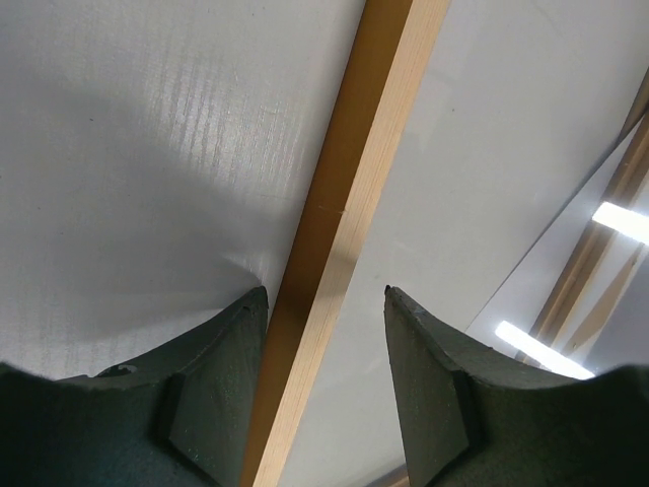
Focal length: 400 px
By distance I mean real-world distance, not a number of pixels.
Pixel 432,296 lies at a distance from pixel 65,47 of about 19.6 centimetres.
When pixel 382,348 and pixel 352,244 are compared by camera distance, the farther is pixel 382,348.
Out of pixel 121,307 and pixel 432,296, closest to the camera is pixel 121,307.
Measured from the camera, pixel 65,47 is 8.6 centimetres away.
